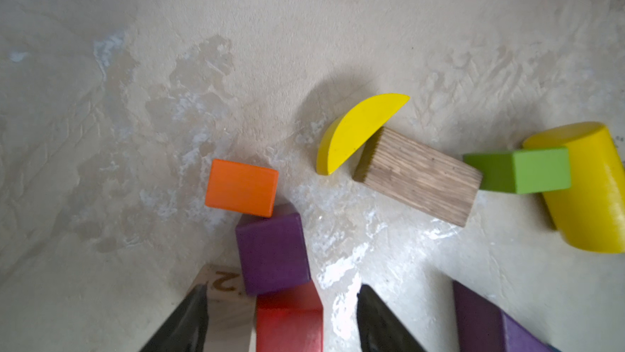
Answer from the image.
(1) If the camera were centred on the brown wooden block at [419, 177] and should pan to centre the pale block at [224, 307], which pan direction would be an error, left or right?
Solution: Right
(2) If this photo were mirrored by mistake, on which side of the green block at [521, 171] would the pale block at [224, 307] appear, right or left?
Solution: Right
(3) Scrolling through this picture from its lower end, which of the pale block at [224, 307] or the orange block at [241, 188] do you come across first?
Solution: The pale block
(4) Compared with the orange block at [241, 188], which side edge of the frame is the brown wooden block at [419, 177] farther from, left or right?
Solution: Left
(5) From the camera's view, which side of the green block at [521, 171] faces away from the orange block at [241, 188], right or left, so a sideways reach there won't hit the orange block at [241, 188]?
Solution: Right
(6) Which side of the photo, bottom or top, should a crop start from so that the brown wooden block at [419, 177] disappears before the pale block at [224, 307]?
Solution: Top
